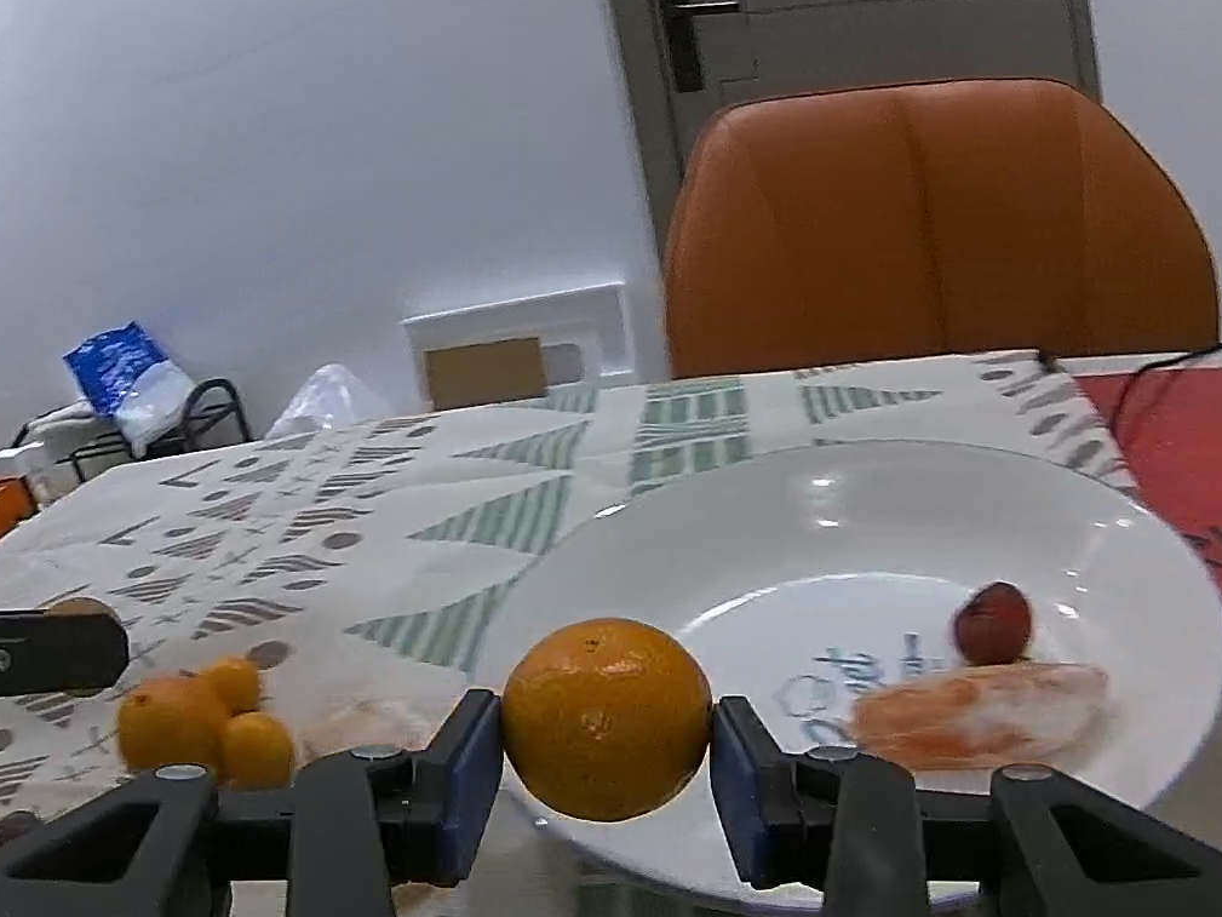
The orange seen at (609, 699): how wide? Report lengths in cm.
2.9 centimeters.
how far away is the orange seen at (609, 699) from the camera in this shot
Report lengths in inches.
4.7 inches.
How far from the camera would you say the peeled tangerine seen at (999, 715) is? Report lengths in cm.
20.6 centimeters.
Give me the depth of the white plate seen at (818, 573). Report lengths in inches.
12.0 inches.
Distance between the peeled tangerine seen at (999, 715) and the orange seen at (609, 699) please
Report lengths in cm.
13.2 centimeters.
